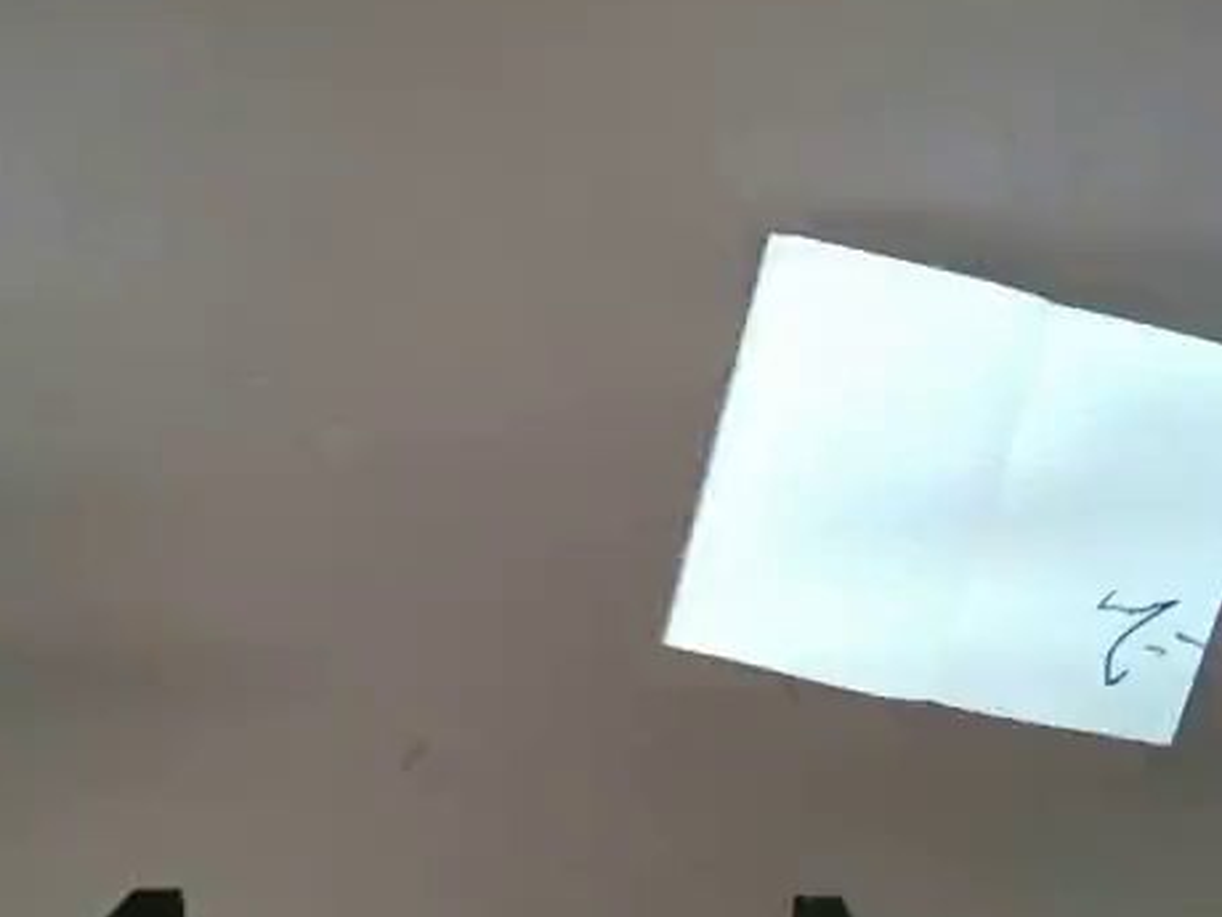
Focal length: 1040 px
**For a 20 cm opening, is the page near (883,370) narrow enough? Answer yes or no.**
yes

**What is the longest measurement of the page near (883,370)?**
The longest visible dimension of the page near (883,370) is 21.2 cm.

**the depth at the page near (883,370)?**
The depth at the page near (883,370) is 50.3 cm.

